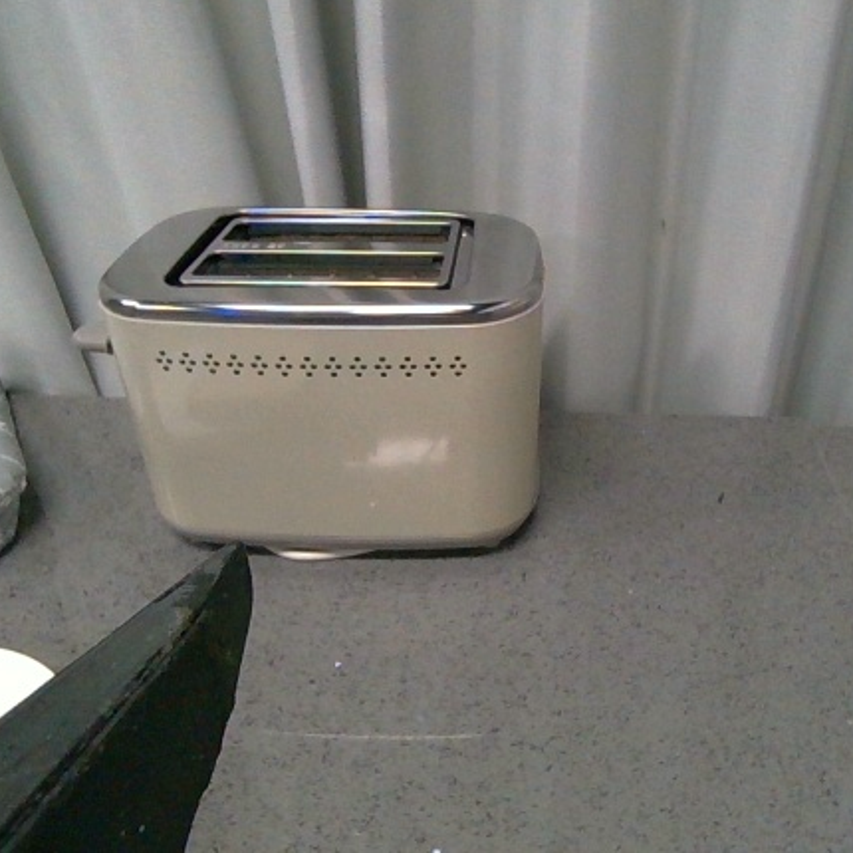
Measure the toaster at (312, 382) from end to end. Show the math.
Real size ~ 23.6 cm
Edge pixels: (124, 380), (539, 386)
Size in pixels = sqrt((539 - 124)**2 + (386 - 380)**2) = 415 px
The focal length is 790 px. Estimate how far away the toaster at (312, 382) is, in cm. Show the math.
Depth = focal length * real size / size in pixels = 790 * 23.6 / 415 = 44.9 cm
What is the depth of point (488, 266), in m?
0.458
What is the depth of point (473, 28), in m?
0.566
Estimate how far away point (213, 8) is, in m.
0.539
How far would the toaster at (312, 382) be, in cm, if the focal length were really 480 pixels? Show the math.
Depth = focal length * real size / size in pixels = 480 * 23.6 / 415 = 27.3 cm
